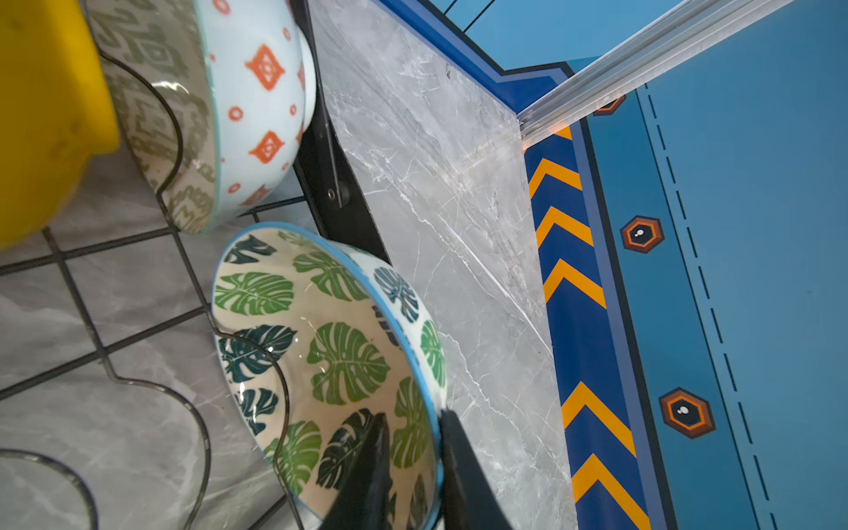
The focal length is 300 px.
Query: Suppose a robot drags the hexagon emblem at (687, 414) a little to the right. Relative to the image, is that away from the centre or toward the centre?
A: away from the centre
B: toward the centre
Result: A
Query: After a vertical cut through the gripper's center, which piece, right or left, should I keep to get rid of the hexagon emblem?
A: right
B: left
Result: B
